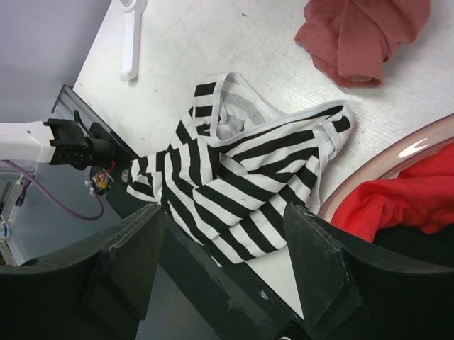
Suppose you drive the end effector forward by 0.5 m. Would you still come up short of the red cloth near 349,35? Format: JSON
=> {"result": false}
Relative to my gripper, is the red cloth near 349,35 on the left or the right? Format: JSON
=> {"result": "right"}
